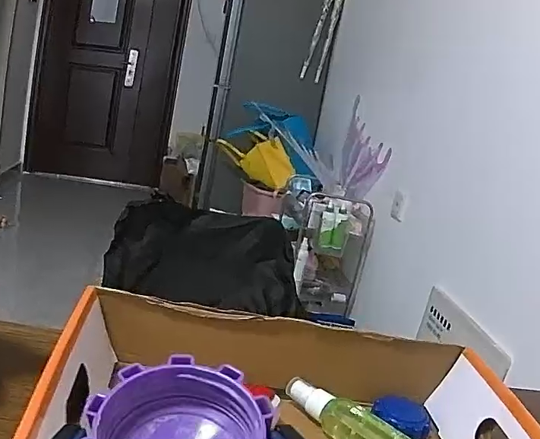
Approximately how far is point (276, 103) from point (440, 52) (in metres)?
1.343

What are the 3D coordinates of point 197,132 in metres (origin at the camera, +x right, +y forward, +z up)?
(-0.576, 4.611, 0.721)

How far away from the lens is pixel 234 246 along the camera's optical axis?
4.905 feet

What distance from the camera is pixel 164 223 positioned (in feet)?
4.841

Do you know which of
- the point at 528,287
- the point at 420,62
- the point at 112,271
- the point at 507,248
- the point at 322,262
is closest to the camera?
the point at 528,287

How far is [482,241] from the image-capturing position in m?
1.322

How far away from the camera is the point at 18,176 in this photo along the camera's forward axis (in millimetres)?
4187

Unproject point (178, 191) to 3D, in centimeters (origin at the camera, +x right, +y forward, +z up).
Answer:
(-66.1, 409.8, 20.8)

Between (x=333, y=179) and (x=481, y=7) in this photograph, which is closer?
(x=481, y=7)

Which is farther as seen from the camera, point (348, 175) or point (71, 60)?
point (71, 60)

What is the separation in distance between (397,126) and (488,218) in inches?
28.42

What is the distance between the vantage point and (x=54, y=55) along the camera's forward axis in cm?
423.5

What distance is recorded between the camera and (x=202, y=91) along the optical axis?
4.544 m

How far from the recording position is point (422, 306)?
1552mm

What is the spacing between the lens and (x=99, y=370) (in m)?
0.383

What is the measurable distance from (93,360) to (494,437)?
31.0 cm

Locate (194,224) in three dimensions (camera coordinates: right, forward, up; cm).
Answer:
(-19.8, 149.7, -1.1)

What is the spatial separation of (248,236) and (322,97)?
1.649 meters

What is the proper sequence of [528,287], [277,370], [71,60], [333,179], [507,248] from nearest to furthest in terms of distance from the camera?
[277,370], [528,287], [507,248], [333,179], [71,60]

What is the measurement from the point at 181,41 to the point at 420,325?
11.640 feet

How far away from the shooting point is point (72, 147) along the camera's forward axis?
4.448m

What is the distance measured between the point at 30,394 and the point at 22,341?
82mm

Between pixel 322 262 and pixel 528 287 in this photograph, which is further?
pixel 322 262
